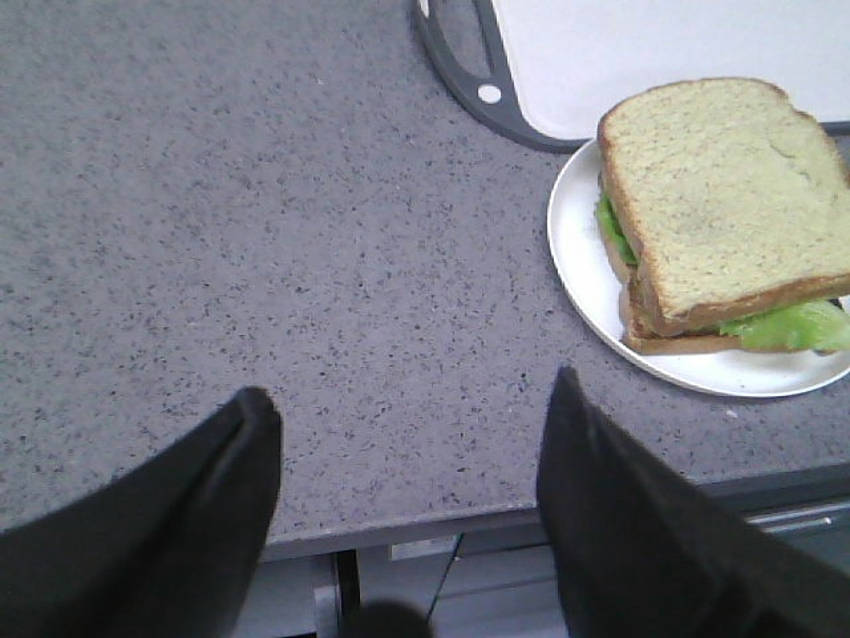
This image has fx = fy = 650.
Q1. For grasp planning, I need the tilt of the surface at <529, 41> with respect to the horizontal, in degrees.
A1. 1

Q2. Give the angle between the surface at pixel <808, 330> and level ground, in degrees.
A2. 22

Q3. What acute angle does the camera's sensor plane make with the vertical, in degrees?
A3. 61

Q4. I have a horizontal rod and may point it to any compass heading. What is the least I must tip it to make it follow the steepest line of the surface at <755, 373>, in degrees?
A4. 1

